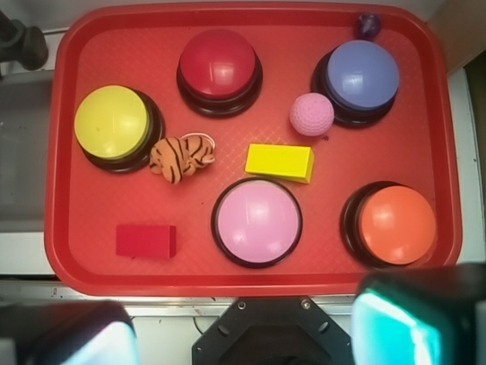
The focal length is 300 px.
If a waterline drawn on the image rose steadily from its bottom edge, which of the red wedge block at column 147, row 240 or the dark-red button at column 219, row 66 would it reach first?
The red wedge block.
If something struck the red wedge block at column 147, row 240 on its left as seen in the photo, would the red wedge block at column 147, row 240 move toward the edge or the middle of the frame?
The middle.
If a gradient fades the image to black at its top edge, which of the red wedge block at column 147, row 240 or the dark-red button at column 219, row 66 would be dimmed more?
The dark-red button.
